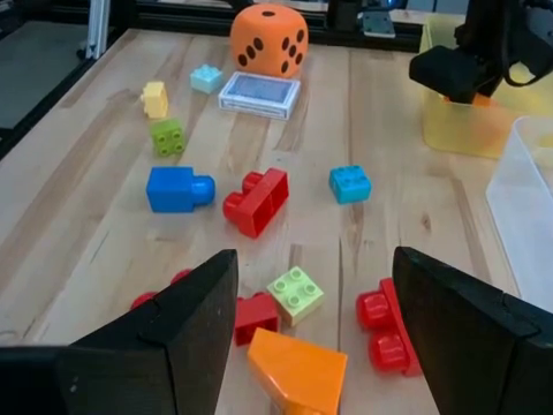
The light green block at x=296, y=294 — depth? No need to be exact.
About 28 centimeters.
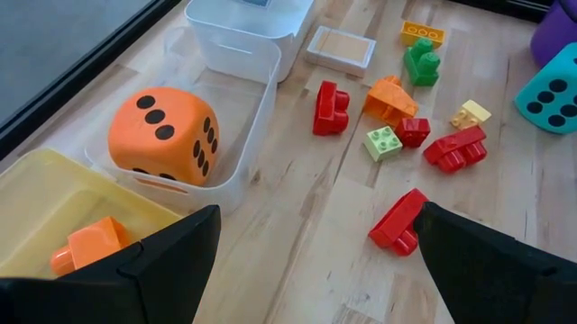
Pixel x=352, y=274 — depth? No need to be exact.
About 28 centimeters.
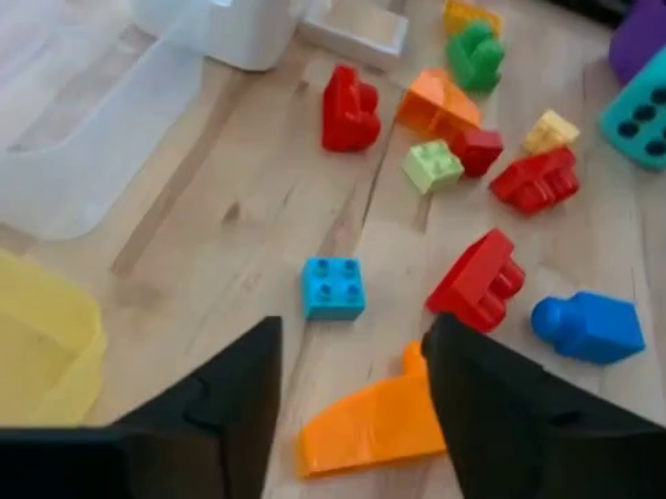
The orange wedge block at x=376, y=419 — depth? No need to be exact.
About 21 centimeters.
